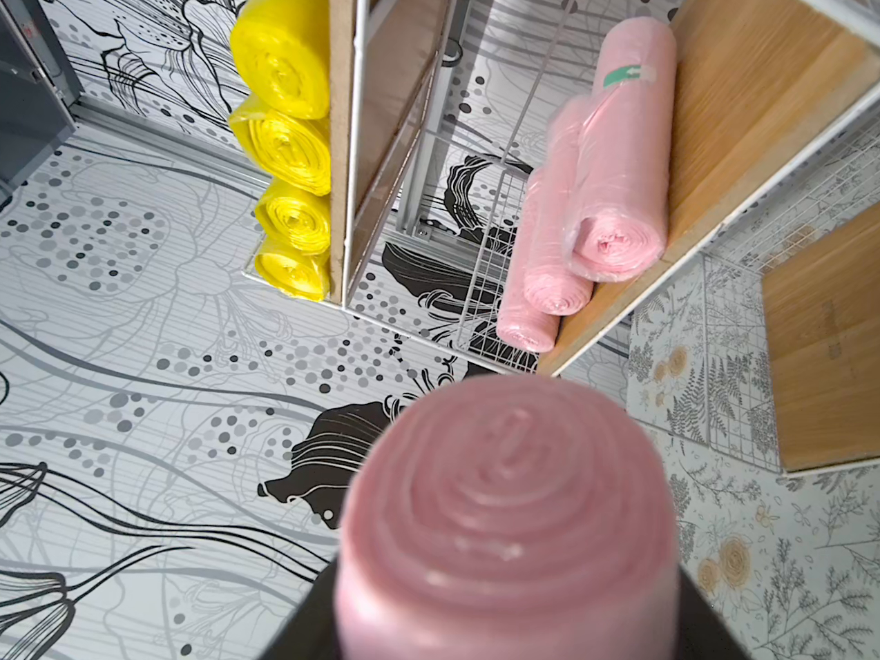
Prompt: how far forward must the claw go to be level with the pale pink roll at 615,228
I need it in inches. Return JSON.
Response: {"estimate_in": 5.9}

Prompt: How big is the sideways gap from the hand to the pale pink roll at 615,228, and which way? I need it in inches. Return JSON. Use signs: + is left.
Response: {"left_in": -2.2}

